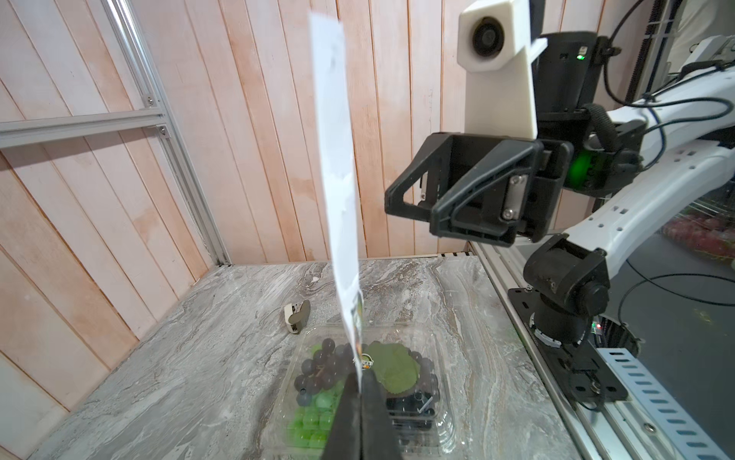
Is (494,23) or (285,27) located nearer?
(494,23)

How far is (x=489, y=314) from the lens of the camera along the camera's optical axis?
45.5 cm

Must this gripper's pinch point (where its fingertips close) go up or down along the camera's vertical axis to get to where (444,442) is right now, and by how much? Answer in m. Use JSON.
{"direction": "down", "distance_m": 0.179}

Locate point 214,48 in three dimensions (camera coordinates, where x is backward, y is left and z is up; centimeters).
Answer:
(-56.0, 31.9, 38.1)

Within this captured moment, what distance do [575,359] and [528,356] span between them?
0.055 metres

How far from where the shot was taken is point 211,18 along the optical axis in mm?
538

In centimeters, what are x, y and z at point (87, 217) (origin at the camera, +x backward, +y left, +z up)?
(-47.0, 50.0, 3.2)

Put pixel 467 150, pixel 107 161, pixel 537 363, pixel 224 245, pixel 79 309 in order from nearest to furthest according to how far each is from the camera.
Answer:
1. pixel 467 150
2. pixel 537 363
3. pixel 79 309
4. pixel 107 161
5. pixel 224 245

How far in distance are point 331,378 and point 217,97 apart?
623 mm

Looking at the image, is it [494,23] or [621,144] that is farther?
[621,144]

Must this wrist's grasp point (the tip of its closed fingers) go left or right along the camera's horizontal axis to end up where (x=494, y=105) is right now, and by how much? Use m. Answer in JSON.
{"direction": "right", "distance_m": 0.096}

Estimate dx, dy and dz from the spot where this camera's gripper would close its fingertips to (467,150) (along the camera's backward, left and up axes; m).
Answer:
(-0.098, -0.080, 0.110)

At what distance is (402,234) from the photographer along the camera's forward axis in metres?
0.694

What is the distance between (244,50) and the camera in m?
0.558

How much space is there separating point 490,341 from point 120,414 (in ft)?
1.892

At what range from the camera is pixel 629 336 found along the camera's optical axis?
1.251 ft

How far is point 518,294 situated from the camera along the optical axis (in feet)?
1.560

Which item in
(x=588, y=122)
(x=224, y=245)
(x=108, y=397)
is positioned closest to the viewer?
(x=588, y=122)

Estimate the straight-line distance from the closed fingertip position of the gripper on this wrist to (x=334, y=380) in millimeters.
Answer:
240

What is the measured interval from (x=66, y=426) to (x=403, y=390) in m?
0.506

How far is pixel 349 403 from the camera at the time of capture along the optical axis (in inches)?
3.01

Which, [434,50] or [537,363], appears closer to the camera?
[537,363]

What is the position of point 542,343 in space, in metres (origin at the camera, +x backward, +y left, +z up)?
(-0.385, -0.272, -0.151)

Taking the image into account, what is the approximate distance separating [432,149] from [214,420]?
0.431m

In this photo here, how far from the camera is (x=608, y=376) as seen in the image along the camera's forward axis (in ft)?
1.090

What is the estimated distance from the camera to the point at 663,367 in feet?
1.123

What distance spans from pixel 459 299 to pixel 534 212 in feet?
1.140
